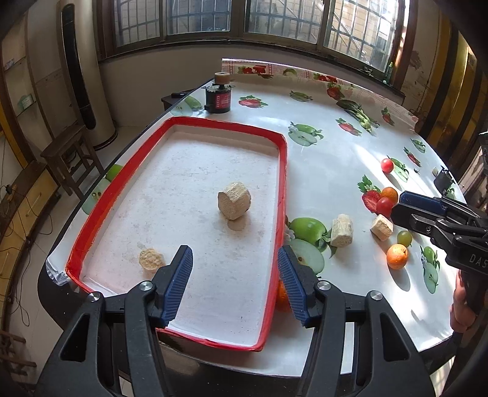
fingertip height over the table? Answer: Around 64 mm
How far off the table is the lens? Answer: Around 187 mm
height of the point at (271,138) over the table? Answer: Around 19 mm
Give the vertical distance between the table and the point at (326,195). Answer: Around 0 mm
